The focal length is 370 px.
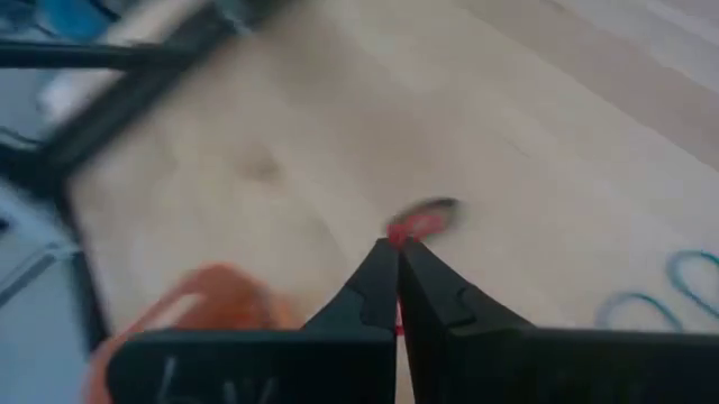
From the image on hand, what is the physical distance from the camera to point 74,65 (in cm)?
38.8

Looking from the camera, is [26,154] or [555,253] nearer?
[555,253]

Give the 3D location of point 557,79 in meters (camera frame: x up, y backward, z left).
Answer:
(0.100, -0.299, -0.165)

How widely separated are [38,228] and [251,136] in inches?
9.97

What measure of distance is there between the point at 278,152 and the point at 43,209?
0.966 ft

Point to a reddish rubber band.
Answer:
(401, 231)

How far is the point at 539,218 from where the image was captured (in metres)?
0.267

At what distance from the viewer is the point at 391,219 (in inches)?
11.97

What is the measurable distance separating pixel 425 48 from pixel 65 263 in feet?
1.498

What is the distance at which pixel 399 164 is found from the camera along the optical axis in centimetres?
31.9

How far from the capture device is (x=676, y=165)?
24.9 centimetres

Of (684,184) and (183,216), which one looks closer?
(684,184)

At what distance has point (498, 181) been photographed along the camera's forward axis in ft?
0.938

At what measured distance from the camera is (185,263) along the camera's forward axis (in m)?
0.358

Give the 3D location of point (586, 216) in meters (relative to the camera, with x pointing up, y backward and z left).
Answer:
(-0.011, -0.256, -0.162)

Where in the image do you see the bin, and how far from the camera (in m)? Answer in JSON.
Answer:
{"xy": [212, 299], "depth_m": 0.262}

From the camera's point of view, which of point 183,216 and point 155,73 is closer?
point 183,216

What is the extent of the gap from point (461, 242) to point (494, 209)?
37 millimetres

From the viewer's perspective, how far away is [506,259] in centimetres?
26.4
